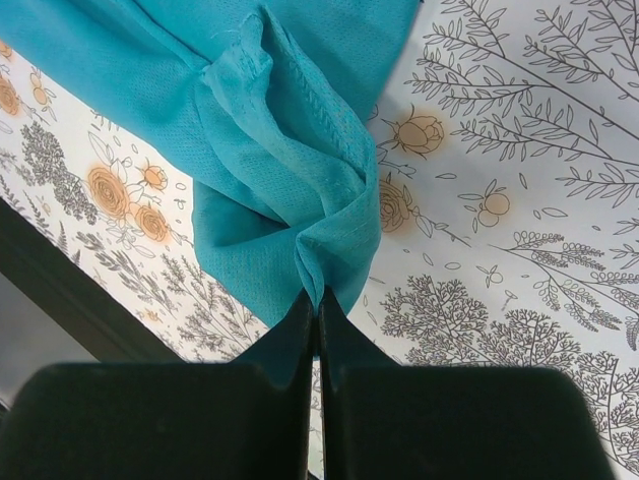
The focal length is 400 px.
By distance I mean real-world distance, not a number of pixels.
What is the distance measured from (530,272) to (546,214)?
28 mm

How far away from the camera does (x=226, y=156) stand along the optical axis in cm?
17.2

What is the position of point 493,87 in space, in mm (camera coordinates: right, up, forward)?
(66, 58, 151)

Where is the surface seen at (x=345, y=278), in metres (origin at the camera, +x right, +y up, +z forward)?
(0.010, -0.015, 0.153)

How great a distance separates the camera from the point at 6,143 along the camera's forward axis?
31.9cm

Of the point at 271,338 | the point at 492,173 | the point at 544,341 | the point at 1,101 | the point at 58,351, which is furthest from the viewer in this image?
the point at 58,351

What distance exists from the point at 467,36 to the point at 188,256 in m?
0.22

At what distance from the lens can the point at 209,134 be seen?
0.18 m

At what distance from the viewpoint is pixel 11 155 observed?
1.059ft

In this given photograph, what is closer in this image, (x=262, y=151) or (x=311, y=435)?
(x=311, y=435)

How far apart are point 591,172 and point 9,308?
59.2cm

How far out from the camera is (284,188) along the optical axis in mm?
167

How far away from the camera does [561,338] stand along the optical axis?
18.4 centimetres

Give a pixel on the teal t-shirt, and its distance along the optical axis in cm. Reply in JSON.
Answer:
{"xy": [290, 187], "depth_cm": 16.6}

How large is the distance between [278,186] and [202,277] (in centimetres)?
14.1

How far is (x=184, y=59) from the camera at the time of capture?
192 millimetres

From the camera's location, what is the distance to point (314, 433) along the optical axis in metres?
0.10

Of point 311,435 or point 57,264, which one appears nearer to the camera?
point 311,435
